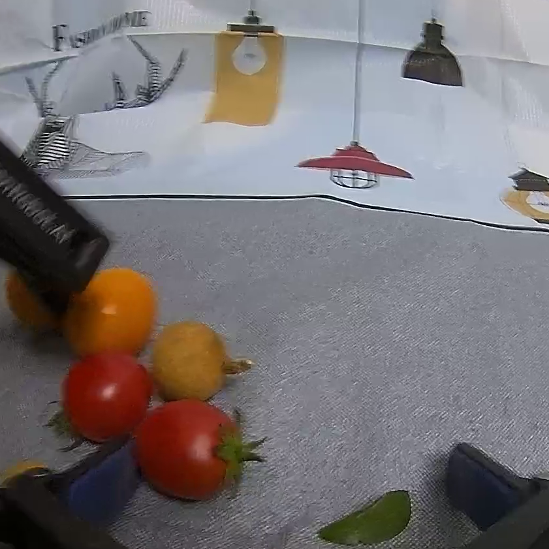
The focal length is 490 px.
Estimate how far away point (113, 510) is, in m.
0.107
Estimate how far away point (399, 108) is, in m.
0.383
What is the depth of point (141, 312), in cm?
18.7
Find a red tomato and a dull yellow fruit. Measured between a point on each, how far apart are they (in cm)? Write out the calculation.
Red tomato: at (108, 388), depth ≈ 15.1 cm
Dull yellow fruit: at (192, 363), depth ≈ 16.2 cm
Gap across the image ≈ 2.7 cm
Depth gap = 16.2 − 15.1 = 1.1 cm
Distance = √(gap across the image² + depth gap²) = √(2.7² + 1.1²) = 2.9 cm
